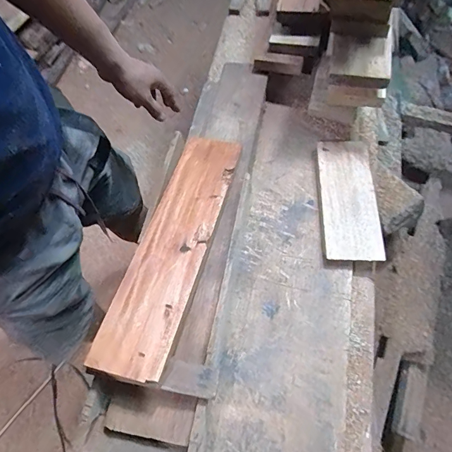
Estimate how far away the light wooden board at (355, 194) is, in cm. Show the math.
Endpoints: (345, 141), (356, 261)
Real size ≈ 23.8 cm
Size in pixels = √((356 - 345)² + (261 - 141)²) = 121 px
Focal length ≈ 380 px
Depth = focal length × real size / size in pixels = 380 × 23.8 / 121 = 74.7 cm
